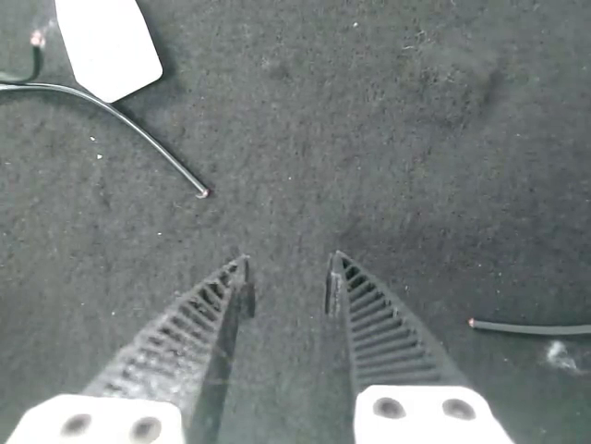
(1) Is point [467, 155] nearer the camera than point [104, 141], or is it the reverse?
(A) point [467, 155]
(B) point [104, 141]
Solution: A
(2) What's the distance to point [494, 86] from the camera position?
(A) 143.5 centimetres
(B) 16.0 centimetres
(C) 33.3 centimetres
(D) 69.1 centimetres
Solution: B
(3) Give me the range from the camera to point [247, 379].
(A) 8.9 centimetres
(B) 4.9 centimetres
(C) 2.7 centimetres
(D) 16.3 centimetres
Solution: D
